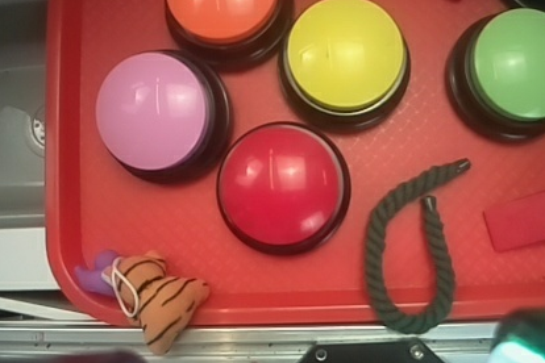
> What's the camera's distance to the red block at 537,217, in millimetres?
285 millimetres.
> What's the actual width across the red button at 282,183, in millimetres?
81 millimetres.
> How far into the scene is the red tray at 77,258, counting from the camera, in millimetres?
291 millimetres.
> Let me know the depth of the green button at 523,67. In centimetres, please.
26.2 centimetres.
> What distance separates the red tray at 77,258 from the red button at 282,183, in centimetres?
15.5 centimetres.
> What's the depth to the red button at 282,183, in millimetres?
262 millimetres.
